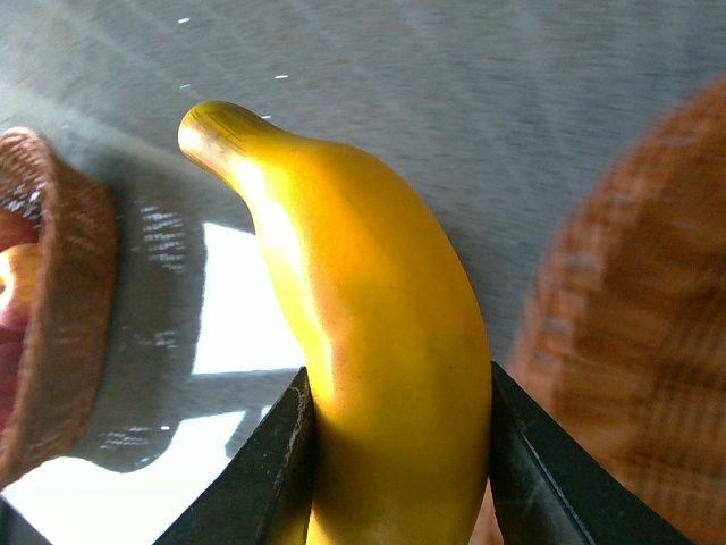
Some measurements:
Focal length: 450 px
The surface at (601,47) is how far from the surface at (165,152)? 34 cm
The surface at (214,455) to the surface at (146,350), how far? 12 cm
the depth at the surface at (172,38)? 42 cm
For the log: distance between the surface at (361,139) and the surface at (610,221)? 18 cm
